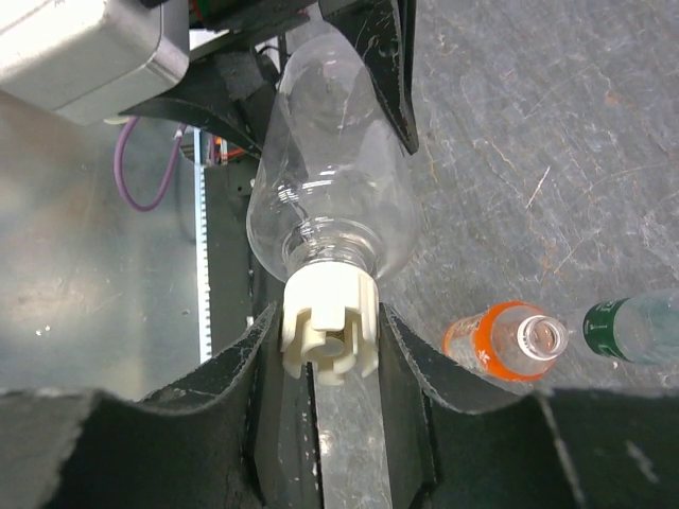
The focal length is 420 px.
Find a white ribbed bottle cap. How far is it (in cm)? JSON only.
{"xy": [329, 323], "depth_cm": 11.8}
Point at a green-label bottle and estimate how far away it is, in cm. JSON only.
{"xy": [637, 329], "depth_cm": 35.8}
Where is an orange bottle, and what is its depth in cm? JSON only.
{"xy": [493, 345], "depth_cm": 31.9}
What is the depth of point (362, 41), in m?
0.15
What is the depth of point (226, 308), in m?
0.51
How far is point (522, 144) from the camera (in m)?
0.55
